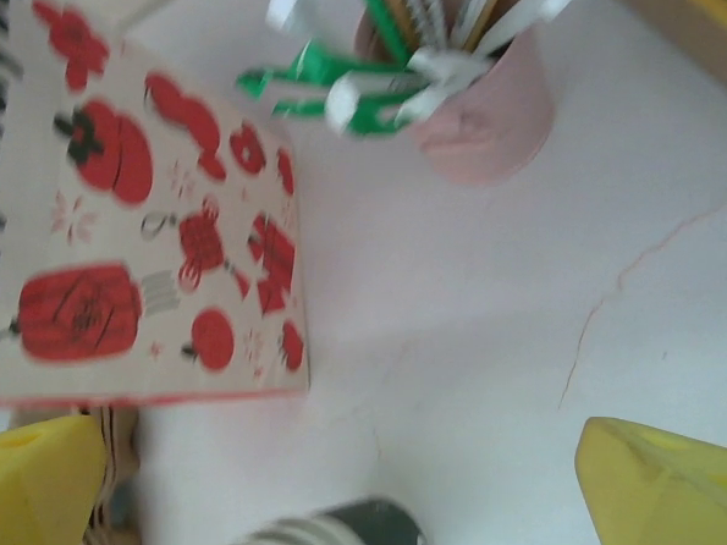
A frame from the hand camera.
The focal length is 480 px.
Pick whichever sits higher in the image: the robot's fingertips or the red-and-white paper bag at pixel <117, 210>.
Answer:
the red-and-white paper bag at pixel <117, 210>
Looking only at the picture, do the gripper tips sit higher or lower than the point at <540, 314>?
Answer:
lower
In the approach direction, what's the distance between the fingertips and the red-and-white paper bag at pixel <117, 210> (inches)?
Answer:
6.2in
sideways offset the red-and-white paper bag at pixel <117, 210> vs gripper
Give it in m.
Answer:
left: 0.112m
